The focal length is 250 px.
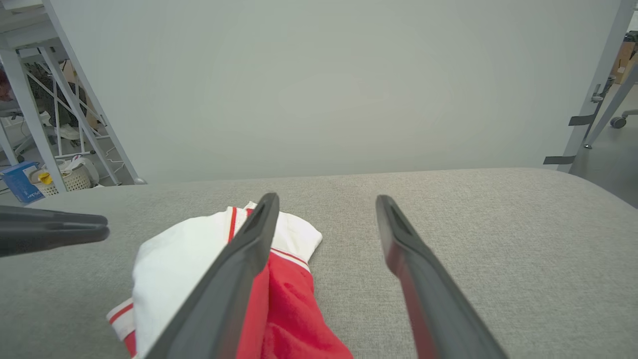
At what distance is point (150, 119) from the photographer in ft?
2.05

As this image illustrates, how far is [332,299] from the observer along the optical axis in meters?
0.20

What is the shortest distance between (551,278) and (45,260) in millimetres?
537

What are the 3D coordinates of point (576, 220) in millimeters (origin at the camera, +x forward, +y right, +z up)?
(259, 288, -47)

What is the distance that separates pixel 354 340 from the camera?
172 mm

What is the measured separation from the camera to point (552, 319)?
173 mm

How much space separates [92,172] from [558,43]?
1.80 meters

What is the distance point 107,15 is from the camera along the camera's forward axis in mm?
506

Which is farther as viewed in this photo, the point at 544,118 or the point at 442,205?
the point at 544,118

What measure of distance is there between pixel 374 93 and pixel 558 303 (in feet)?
1.36

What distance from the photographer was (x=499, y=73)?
429 mm

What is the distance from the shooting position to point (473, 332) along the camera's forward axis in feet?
0.18

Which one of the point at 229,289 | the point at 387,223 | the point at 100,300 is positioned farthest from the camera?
the point at 100,300

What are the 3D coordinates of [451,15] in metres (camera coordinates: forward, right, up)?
(0.401, 0.225, 0.272)

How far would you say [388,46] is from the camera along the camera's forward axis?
442 mm

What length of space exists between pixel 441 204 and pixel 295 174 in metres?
0.39

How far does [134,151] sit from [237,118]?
0.36 meters

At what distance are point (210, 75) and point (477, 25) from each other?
52.2 cm

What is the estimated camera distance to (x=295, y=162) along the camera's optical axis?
0.61 meters

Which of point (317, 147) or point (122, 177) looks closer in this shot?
point (317, 147)

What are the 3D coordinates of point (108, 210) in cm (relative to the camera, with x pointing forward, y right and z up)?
(36.9, -32.1, -5.0)

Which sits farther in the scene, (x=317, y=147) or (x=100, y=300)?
(x=317, y=147)

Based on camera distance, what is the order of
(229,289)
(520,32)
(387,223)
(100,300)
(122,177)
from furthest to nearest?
(122,177) → (520,32) → (100,300) → (387,223) → (229,289)
